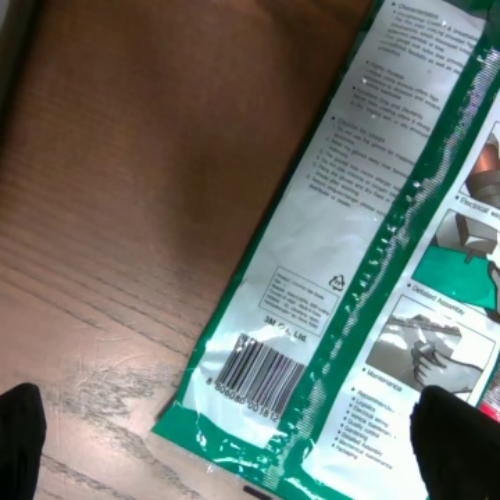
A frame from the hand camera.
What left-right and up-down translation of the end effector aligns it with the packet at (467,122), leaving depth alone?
0.117 m to the right, 0.033 m up
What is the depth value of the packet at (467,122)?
0.216 m
